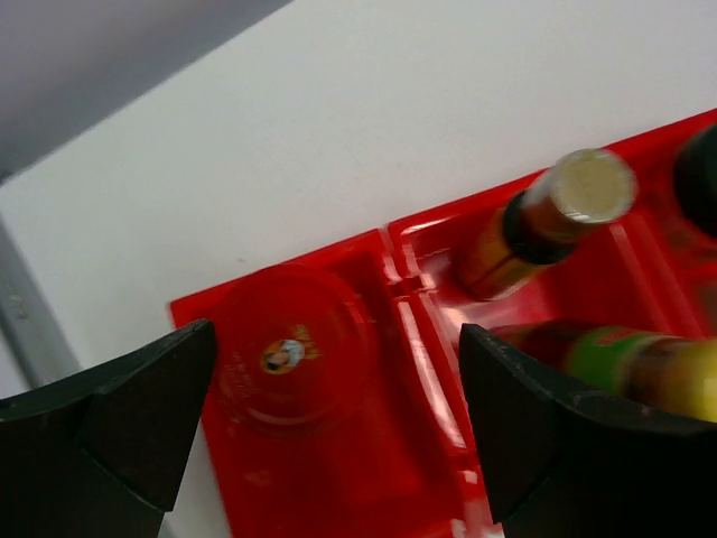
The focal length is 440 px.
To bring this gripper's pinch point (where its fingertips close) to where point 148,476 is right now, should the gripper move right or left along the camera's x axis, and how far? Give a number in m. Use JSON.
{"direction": "left", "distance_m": 0.042}

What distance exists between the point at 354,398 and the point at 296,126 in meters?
0.223

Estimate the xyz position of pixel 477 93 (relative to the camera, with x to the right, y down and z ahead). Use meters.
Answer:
(0.093, -0.131, 0.318)

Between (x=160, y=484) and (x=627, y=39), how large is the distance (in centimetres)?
39.6

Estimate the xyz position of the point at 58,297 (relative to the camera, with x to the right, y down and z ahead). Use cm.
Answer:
(-20.7, 1.7, 30.9)

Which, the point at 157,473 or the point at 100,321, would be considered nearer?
the point at 157,473

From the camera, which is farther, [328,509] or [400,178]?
[400,178]

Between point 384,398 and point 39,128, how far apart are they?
356 mm

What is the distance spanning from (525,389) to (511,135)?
0.268 meters

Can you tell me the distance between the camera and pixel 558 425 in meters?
0.075

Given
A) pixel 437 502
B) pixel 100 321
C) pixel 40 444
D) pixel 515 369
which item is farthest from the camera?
pixel 100 321

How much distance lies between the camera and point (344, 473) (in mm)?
272

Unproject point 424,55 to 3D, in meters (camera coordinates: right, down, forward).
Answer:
(0.055, -0.161, 0.324)

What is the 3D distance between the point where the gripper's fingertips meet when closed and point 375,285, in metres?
0.085

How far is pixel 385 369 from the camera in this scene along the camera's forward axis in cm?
28.6

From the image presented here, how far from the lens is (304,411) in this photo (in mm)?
163

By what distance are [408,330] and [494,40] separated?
241mm

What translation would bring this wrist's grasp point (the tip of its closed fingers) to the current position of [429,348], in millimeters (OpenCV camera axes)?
(44, 20, 65)

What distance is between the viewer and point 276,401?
16.3cm

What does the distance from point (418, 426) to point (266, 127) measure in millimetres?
233

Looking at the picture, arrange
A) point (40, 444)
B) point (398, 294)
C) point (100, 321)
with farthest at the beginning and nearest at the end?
point (100, 321), point (398, 294), point (40, 444)

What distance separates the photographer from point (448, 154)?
31.3 cm

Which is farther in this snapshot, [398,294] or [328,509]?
[328,509]

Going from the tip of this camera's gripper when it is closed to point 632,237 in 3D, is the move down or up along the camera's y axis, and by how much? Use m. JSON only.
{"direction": "up", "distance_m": 0.036}

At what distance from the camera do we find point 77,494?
0.076 m

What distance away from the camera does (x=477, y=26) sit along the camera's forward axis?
325mm

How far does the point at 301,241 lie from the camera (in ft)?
1.014
